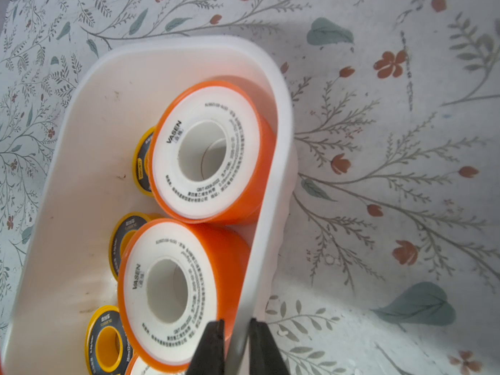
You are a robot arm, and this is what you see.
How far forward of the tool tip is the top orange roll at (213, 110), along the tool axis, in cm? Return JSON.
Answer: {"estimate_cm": 7.4}
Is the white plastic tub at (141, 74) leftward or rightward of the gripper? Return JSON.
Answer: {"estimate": "left"}
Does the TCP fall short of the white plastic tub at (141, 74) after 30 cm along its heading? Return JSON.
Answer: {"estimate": false}
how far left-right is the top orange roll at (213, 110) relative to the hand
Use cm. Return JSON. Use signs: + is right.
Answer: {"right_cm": -1.3}
